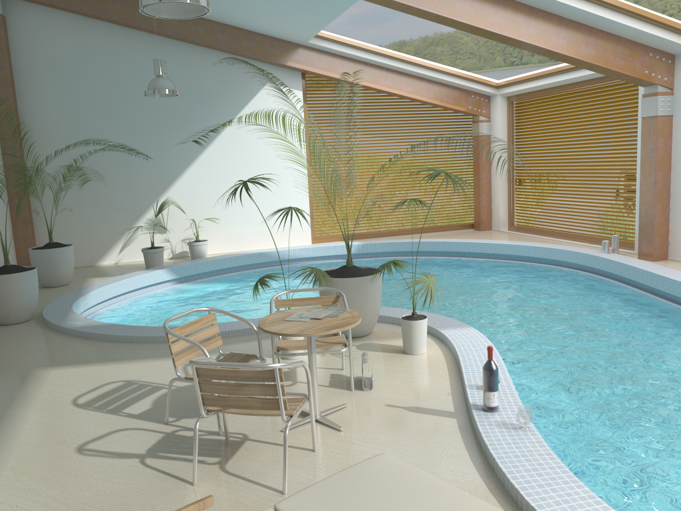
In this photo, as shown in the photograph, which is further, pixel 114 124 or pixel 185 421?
pixel 114 124

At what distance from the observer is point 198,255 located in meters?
11.6

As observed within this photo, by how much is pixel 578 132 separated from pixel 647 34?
11.1ft

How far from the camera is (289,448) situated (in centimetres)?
372

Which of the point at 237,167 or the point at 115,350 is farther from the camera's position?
the point at 237,167

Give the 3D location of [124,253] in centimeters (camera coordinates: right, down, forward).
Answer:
(-430, -3, 1172)

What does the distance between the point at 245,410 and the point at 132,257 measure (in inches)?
359

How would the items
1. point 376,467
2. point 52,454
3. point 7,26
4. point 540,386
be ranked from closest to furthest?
1. point 376,467
2. point 52,454
3. point 540,386
4. point 7,26

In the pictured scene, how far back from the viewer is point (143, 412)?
4.40 meters

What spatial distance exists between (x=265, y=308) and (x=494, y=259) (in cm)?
502

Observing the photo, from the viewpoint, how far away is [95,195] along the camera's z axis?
1141 centimetres

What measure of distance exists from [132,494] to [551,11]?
7.65m

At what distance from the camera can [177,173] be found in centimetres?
1183

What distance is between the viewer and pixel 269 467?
3.50m

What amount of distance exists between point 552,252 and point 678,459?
271 inches

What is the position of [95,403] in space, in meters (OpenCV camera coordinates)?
(-1.92, 1.16, 4.61)

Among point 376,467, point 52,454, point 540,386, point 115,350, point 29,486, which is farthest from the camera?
point 115,350

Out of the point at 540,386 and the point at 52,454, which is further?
the point at 540,386

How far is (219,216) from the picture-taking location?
480 inches

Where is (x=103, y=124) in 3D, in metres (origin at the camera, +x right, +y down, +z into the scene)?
(-4.54, -2.50, 11.30)

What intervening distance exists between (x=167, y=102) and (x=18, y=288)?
5.63m

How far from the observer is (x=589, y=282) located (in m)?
9.05

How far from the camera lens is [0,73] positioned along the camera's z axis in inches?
409
